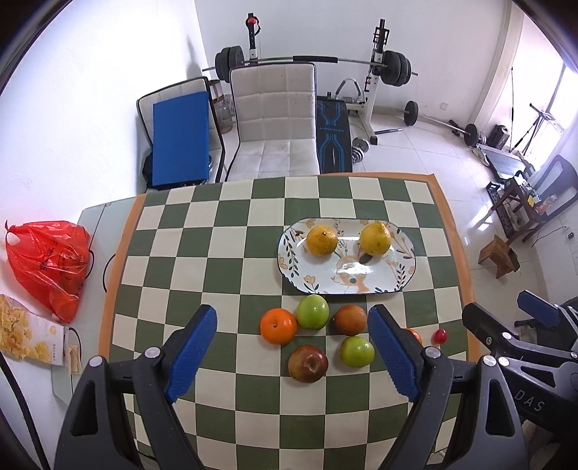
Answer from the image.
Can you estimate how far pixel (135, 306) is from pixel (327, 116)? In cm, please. 180.3cm
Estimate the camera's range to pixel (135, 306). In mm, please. 404mm
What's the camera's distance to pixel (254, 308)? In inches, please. 15.9in
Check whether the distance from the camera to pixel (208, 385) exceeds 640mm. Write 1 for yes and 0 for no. 0
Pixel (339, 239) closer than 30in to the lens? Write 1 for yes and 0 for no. 1
